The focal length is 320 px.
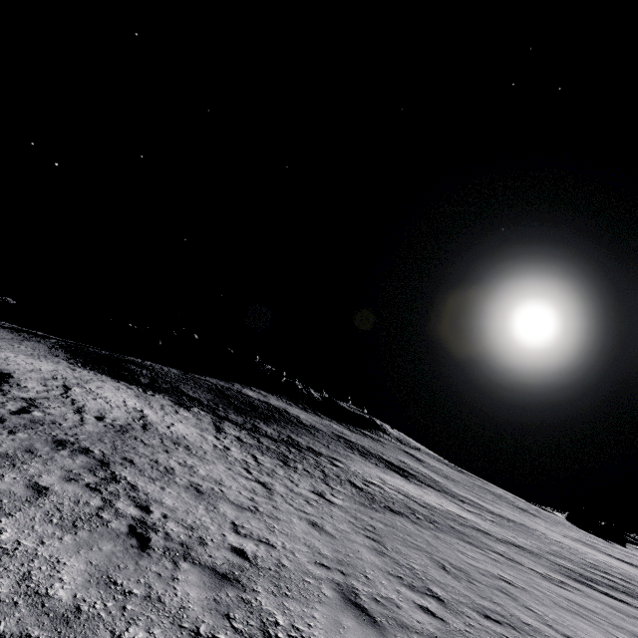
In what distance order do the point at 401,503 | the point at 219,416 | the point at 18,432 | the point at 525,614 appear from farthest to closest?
the point at 219,416 > the point at 401,503 > the point at 18,432 > the point at 525,614

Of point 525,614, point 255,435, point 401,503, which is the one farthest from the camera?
point 255,435

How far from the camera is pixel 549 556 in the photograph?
2031 centimetres

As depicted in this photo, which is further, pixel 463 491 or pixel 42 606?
pixel 463 491

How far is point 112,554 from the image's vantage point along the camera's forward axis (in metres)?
4.93

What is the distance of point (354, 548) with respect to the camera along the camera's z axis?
8.98m

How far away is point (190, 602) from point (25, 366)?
22.4 meters

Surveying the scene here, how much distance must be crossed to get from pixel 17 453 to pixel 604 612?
19249 mm

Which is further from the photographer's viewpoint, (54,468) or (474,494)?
(474,494)

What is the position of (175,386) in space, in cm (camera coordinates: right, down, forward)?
(-1596, 751, 3559)

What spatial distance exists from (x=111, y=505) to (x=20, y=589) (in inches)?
121

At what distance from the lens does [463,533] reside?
56.2 feet

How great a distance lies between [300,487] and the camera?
1485cm

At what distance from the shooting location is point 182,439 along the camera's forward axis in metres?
16.5

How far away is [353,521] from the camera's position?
11961mm

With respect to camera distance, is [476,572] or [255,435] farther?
[255,435]

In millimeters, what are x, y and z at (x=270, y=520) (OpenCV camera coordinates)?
(-1356, 5661, 8945)

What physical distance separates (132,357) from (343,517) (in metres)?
43.9

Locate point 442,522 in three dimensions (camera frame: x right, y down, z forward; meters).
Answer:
(6.93, 11.47, 17.95)

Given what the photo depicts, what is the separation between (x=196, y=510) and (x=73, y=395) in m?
14.0

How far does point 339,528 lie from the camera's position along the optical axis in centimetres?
1045

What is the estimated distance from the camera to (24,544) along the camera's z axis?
176 inches

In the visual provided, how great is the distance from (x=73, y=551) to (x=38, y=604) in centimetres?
124
